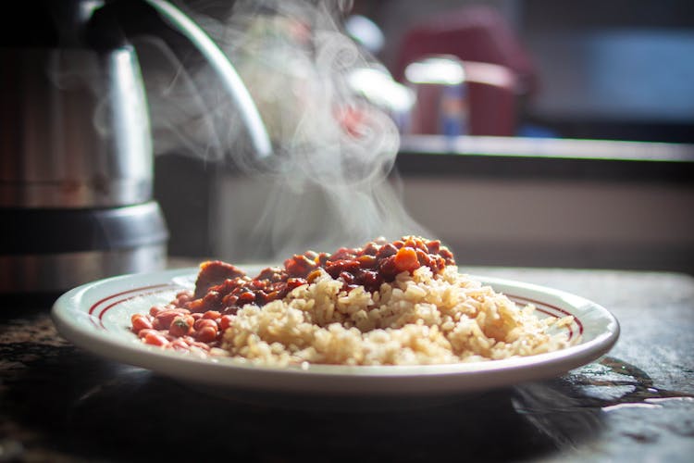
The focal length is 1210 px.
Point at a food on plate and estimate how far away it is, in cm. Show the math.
Position in the image: (350, 310)
Endpoints: (135, 314), (572, 318)
Size in the image = √((572 − 135)² + (318 − 314)²) = 437 px
Actual size ≈ 20.5 cm
Depth = focal length × actual size ÷ size in the image = 1210 × 20.5 ÷ 437 = 56.8 cm
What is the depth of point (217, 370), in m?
0.471
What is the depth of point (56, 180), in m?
0.711
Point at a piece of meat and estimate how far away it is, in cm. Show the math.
Position in the image: (215, 275)
Endpoints: (195, 284), (237, 267)
Size in the image = √((237 − 195)² + (284 − 267)²) = 45 px
Actual size ≈ 2.5 cm
Depth = focal length × actual size ÷ size in the image = 1210 × 2.5 ÷ 45 = 67.2 cm
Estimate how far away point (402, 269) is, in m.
0.597
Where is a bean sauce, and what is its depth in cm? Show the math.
Position in the image: (275, 283)
Endpoints: (133, 328), (439, 242)
Size in the image = √((439 − 133)² + (328 − 242)²) = 318 px
Actual size ≈ 16.1 cm
Depth = focal length × actual size ÷ size in the image = 1210 × 16.1 ÷ 318 = 61.3 cm
